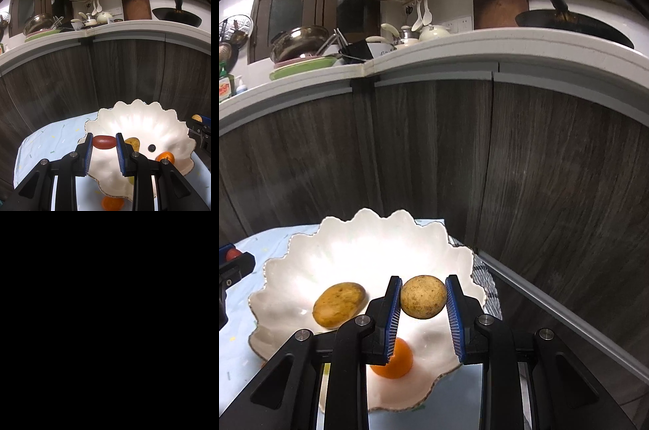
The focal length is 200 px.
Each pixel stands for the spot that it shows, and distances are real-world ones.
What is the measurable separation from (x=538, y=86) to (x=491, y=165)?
145mm

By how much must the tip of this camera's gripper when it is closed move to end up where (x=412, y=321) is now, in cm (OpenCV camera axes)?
(-1.9, 8.5, 9.7)

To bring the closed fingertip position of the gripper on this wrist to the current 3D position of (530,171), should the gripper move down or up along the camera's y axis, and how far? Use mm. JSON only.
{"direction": "up", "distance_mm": 105}

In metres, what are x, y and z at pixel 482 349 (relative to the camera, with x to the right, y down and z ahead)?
(0.018, 0.048, 0.060)

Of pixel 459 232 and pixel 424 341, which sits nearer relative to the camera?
pixel 424 341

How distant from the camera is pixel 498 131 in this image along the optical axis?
0.877 ft

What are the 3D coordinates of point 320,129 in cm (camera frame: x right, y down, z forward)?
(-28.7, -22.4, 43.2)

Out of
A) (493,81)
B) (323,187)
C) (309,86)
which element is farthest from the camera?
(323,187)

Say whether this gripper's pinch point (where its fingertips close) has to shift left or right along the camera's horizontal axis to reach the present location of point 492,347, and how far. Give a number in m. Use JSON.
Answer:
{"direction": "right", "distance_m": 0.027}

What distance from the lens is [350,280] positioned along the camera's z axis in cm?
27.6

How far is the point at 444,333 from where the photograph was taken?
19.6cm

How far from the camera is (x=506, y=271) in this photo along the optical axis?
1.190 ft

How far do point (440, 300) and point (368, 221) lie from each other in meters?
0.235

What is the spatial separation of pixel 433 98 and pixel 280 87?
0.353 metres

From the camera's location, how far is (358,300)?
0.220 metres

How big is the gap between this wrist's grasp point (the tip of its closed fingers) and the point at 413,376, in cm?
11.6

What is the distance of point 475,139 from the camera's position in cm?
30.4

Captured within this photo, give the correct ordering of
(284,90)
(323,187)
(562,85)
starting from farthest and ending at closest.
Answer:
(323,187)
(284,90)
(562,85)

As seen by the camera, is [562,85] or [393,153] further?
[393,153]

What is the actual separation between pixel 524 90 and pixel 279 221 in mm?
616

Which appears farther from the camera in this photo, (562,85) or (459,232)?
(459,232)

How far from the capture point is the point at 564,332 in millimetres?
283

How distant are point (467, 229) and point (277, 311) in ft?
1.176

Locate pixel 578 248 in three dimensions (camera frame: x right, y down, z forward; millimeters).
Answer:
(204, 43, 232)

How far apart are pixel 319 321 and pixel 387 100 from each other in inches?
18.37

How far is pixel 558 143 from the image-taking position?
207 mm

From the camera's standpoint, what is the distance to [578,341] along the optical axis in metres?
0.259
